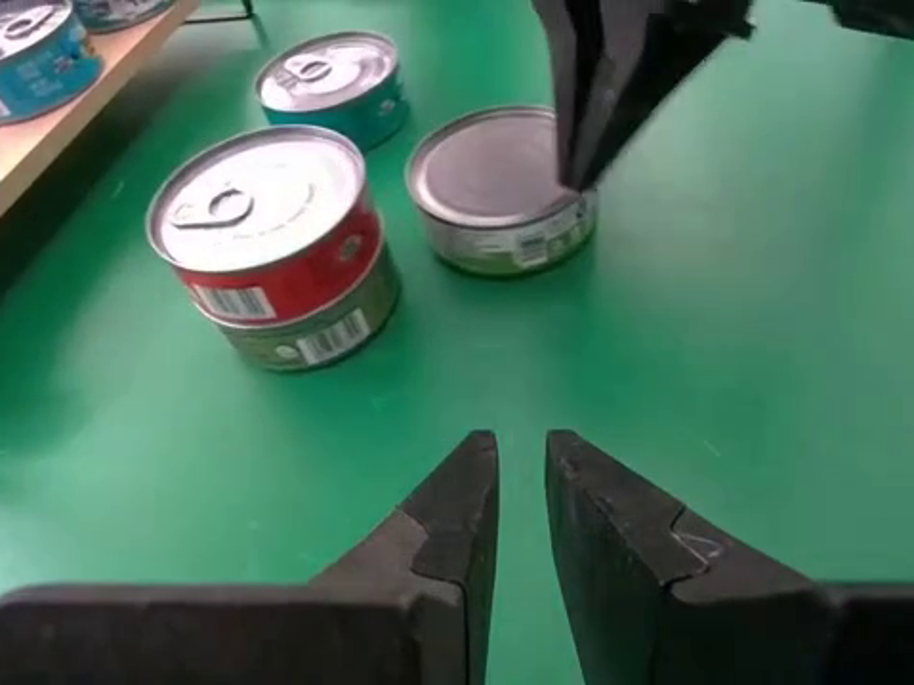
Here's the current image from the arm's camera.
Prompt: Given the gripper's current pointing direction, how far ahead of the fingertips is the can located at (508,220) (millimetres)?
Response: 162 mm.

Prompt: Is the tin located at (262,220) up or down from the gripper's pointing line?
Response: Up.

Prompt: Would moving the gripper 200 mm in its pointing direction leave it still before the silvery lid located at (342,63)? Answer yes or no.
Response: Yes.

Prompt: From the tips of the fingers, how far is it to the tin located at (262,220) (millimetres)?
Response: 164 mm.

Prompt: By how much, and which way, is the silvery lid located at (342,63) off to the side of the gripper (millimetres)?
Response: Left by 82 mm.

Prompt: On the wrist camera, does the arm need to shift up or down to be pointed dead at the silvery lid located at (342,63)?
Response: Up.

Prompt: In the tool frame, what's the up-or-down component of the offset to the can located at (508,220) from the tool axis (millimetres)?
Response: Up by 17 mm.

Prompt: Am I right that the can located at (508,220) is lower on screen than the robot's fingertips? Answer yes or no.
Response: No.

